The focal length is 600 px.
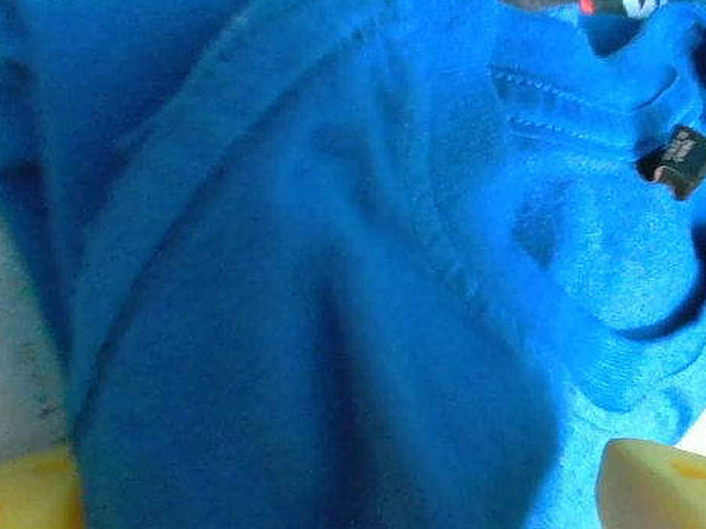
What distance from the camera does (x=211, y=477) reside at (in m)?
0.072

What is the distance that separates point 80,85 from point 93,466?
46mm

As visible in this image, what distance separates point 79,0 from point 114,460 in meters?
0.056

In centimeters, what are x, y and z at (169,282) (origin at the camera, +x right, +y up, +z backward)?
(-2.1, -0.2, -6.9)

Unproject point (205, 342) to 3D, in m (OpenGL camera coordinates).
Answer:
(-0.017, -0.009, -0.071)

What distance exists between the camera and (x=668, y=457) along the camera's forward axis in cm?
8.1

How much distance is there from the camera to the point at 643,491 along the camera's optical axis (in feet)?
0.256

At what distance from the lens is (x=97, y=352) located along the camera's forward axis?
7.1cm

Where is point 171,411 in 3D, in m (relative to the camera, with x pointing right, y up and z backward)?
(-0.021, -0.017, -0.071)

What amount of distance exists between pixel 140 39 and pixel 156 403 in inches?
1.79

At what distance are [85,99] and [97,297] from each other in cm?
2.4

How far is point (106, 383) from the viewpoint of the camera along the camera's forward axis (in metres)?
0.071

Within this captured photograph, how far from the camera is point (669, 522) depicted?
7.2 centimetres

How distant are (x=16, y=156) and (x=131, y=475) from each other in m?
0.044

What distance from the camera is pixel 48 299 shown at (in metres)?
0.083

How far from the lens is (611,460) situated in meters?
0.088

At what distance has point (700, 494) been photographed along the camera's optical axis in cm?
7.1
